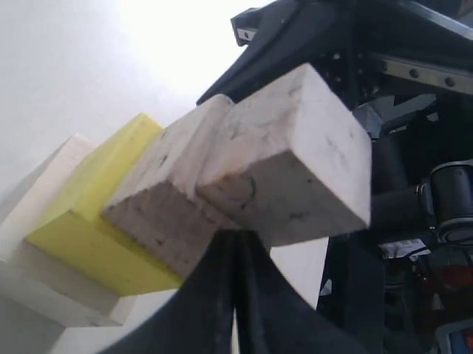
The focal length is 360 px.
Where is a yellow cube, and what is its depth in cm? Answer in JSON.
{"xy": [71, 231], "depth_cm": 15.6}
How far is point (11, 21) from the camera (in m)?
0.285
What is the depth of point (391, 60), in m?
0.170
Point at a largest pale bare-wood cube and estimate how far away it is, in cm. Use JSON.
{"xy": [286, 169], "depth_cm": 9.7}
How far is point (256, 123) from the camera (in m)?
0.115
